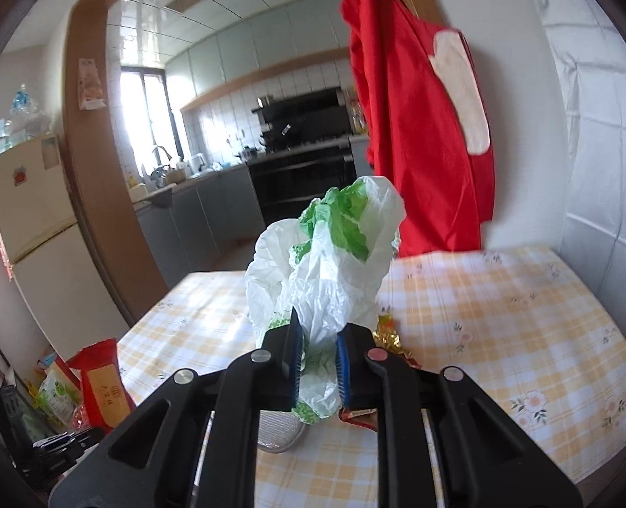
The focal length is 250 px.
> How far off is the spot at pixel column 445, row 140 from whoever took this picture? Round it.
44 cm
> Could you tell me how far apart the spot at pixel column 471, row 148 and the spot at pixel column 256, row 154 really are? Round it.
231 cm
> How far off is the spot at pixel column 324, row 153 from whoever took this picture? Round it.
185 cm
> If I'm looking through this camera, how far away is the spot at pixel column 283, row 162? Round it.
196 cm
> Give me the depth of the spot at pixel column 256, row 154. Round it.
237 cm
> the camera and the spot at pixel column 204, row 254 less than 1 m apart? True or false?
false
